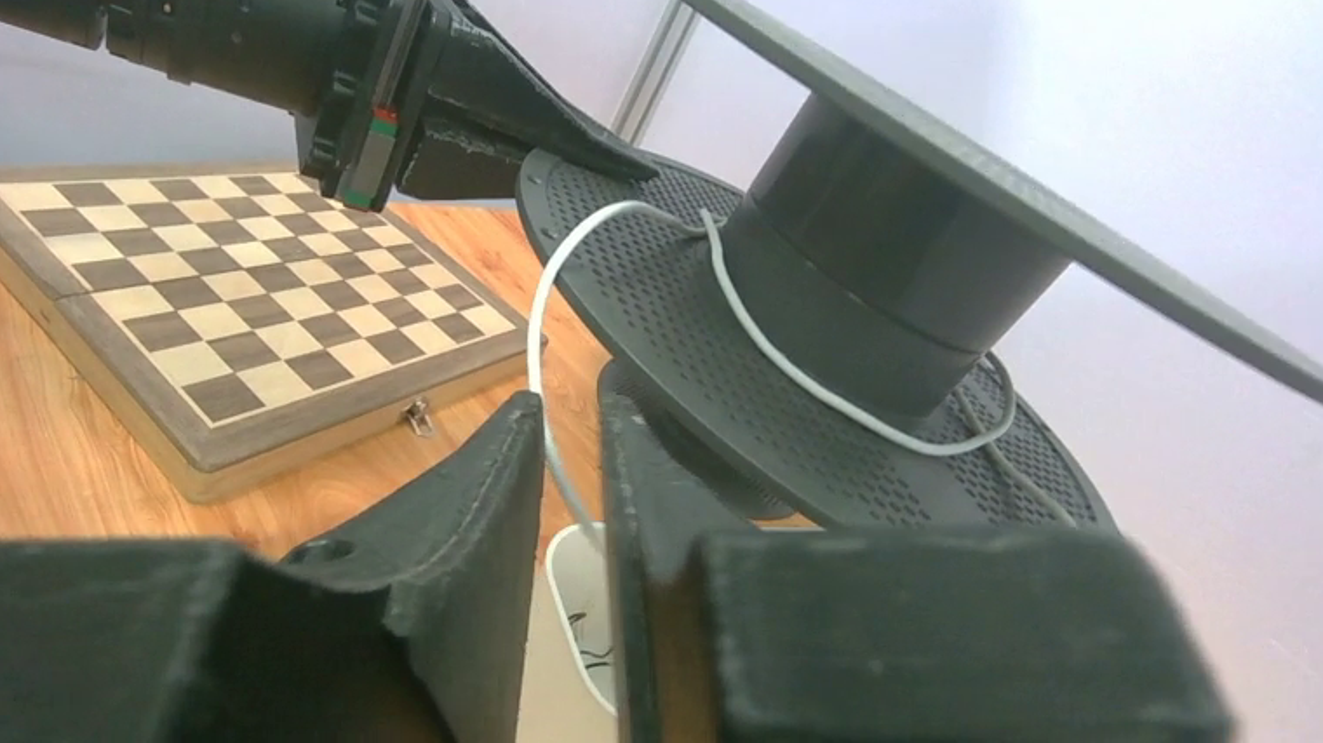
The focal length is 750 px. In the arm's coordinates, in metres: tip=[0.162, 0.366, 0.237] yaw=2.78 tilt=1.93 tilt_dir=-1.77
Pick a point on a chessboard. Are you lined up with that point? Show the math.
Chessboard: pixel (258, 312)
Where the gripper would land if lowered straight down: below the image
Error right in the image ≈ -0.146 m
Error up in the image ≈ 0.287 m
Image right, in the arm's axes = (cos(yaw), sin(yaw)) = (cos(2.78), sin(2.78)) = (-0.935, 0.354)
Image up, in the arm's axes = (-sin(yaw), cos(yaw)) = (-0.354, -0.935)
Move = error right · image right + error up · image up = -0.146 · (-0.935, 0.354) + 0.287 · (-0.354, -0.935) = (0.035, -0.320) m
Goal = tip + move = (0.162, 0.366) + (0.035, -0.320) = (0.197, 0.046) m
Distance to move = √(0.035² + (-0.320)²) = 0.322 m
Lined up (within 0.02 m)? 0.322 ≥ 0.02, so no
